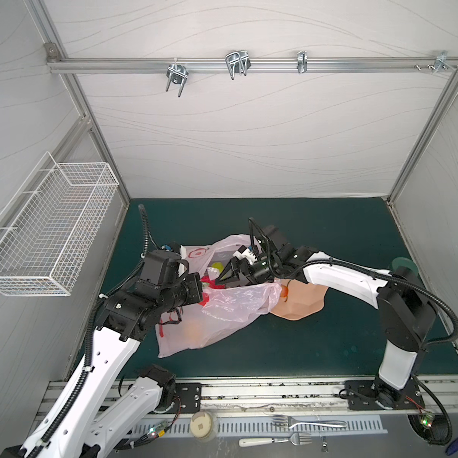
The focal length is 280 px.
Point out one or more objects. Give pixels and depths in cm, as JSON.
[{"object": "white handled fork", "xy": [299, 438], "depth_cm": 69.9}, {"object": "white wire basket", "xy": [57, 215], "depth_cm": 75.4}, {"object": "silver fork", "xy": [287, 420], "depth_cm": 70.8}]
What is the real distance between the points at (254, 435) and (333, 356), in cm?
30.1
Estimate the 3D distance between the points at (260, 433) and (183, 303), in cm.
40.6
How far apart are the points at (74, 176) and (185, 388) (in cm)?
67.2
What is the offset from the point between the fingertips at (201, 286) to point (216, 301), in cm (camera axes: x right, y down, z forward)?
4.0, 3.4, -2.0
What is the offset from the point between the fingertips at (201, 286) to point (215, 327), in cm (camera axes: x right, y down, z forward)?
3.9, 9.8, -2.6
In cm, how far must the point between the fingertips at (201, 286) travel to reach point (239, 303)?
10.9
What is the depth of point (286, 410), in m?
0.734
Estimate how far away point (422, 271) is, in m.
1.072
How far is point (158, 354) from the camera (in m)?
0.808
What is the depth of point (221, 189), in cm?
122.7
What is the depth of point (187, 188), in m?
1.234
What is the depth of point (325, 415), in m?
0.729
